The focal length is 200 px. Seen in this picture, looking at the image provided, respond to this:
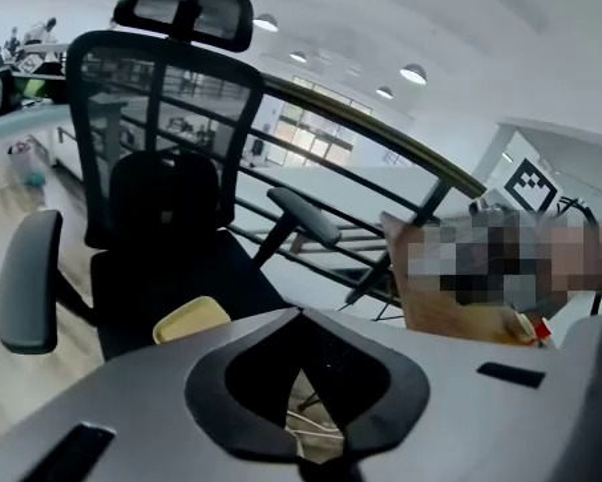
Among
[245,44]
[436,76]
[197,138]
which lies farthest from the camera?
[436,76]

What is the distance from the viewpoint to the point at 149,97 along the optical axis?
1.219ft

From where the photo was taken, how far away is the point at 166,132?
460mm

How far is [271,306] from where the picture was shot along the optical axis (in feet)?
2.01

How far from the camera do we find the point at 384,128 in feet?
2.03

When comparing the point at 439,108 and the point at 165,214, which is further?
the point at 439,108

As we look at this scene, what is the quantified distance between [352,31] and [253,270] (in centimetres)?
509.9

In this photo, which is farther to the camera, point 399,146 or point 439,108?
point 439,108

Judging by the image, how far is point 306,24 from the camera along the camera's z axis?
118.28 inches

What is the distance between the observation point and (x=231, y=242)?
749 millimetres

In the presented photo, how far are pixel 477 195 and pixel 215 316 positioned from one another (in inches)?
41.23

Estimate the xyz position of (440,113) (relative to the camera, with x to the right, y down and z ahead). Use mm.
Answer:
(2915, -2525, 3112)

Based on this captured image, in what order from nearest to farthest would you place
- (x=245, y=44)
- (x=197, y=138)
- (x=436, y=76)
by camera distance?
1. (x=245, y=44)
2. (x=197, y=138)
3. (x=436, y=76)

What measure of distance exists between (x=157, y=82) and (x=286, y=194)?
1.587 ft

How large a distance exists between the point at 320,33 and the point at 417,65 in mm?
2385

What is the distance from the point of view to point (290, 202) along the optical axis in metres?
0.54

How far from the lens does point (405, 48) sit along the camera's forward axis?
261.6 cm

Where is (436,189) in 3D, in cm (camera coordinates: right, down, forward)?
(58.0, -20.5, 74.0)

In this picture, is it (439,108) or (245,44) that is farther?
(439,108)

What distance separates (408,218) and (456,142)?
3.50 metres

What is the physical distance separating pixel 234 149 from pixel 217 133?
81 millimetres

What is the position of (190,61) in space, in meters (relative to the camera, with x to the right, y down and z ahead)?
(-0.310, -0.485, 0.377)

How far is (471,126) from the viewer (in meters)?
2.50
